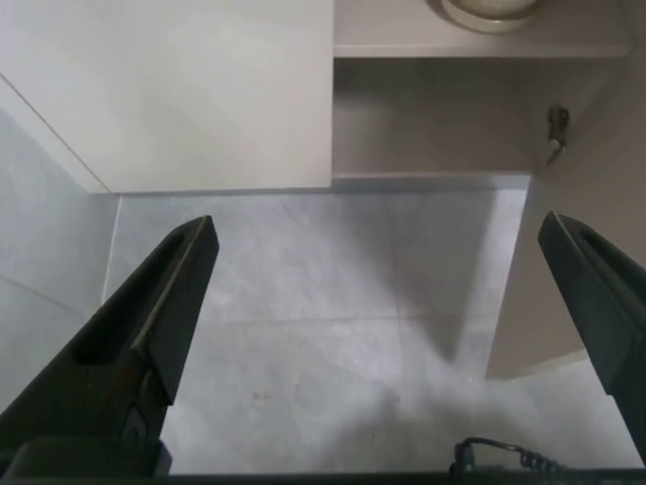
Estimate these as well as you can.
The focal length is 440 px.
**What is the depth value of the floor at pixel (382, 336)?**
80.9 centimetres

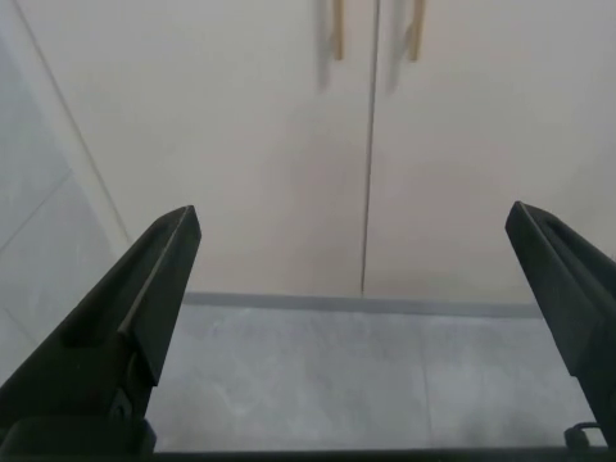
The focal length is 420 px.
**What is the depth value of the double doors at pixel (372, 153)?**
55.5 centimetres

